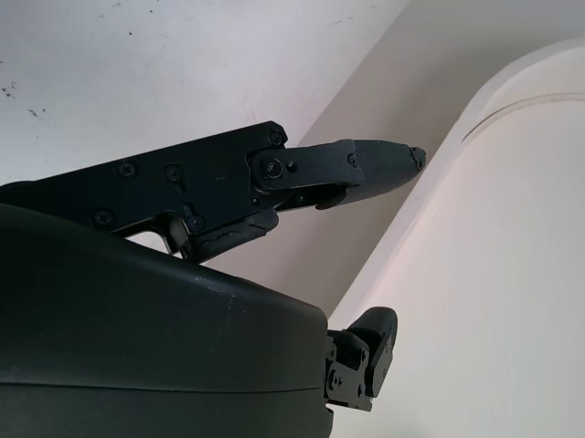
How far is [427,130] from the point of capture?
112.8 centimetres

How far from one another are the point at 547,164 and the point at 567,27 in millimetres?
417

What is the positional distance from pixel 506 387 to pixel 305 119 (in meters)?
0.81

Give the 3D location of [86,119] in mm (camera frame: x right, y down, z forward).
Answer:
(-184, -87, 306)

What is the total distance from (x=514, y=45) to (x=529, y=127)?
267 mm

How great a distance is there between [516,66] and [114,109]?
957mm

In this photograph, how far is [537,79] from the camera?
97.2 centimetres

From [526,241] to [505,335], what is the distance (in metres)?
0.26

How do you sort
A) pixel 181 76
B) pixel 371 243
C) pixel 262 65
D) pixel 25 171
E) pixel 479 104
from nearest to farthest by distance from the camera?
1. pixel 25 171
2. pixel 181 76
3. pixel 262 65
4. pixel 479 104
5. pixel 371 243

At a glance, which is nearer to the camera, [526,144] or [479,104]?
[479,104]

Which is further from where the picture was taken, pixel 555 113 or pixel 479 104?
pixel 555 113

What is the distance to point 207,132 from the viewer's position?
1.536ft

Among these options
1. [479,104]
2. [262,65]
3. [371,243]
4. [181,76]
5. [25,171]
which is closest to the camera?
[25,171]

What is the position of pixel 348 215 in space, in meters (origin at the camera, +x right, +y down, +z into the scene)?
(0.144, -0.014, 1.069)

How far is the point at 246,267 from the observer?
1.05 metres

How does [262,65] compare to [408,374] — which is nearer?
[262,65]

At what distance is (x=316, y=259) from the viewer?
1.05 meters

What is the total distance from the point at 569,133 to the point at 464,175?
31.9cm

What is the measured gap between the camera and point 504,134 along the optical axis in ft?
3.52

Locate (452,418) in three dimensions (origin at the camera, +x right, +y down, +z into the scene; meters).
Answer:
(0.384, 0.499, 0.896)

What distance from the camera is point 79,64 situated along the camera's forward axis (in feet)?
0.90

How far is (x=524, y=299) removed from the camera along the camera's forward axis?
0.93m

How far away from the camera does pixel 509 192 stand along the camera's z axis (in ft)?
3.33
